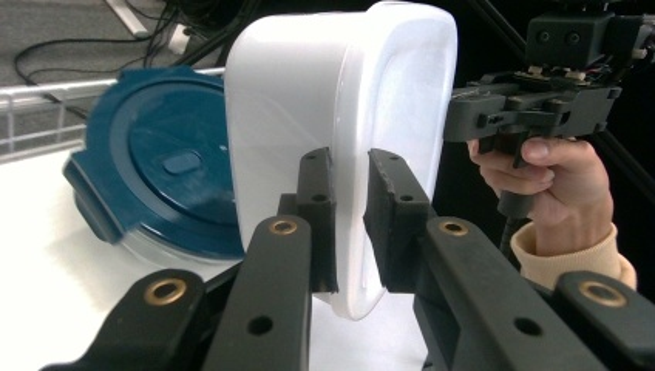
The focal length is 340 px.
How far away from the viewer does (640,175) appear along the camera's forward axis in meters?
0.998

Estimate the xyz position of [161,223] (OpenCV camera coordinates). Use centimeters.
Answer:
(-8.5, 1.9, 17.1)

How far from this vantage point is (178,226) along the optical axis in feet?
0.577

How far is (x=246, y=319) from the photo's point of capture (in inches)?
2.00

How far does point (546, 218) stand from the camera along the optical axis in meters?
0.271

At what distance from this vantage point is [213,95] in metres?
0.246

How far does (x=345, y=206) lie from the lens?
126 mm

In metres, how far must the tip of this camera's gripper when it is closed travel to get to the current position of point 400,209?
0.032

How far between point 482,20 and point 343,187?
118.3 centimetres

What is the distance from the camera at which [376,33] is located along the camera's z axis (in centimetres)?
11.5

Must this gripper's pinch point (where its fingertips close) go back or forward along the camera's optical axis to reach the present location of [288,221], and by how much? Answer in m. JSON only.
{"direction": "back", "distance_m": 0.031}

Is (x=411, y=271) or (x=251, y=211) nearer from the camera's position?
(x=411, y=271)

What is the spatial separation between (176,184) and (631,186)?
1315 mm

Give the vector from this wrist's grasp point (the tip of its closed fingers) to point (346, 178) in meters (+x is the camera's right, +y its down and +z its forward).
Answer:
(0.002, 0.002, 0.015)

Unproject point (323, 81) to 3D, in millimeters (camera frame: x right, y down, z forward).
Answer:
(-1, -38, 122)

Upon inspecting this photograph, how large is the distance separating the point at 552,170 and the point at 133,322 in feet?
0.874

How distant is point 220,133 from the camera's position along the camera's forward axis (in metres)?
0.229

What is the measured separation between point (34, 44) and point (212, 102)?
156.9cm

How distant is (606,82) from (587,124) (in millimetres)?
47

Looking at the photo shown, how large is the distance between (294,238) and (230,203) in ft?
0.466

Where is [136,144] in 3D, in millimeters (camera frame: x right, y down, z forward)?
(-107, -23, 187)

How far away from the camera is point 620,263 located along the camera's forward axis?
295 mm

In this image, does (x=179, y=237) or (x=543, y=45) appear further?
(x=543, y=45)

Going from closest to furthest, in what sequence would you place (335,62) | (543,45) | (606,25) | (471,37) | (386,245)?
1. (386,245)
2. (335,62)
3. (606,25)
4. (543,45)
5. (471,37)

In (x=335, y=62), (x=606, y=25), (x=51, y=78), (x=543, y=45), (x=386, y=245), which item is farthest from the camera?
(x=51, y=78)

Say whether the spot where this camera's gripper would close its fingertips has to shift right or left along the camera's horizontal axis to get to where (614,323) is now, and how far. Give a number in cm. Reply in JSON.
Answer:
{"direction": "right", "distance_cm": 3.9}

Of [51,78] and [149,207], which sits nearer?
[149,207]
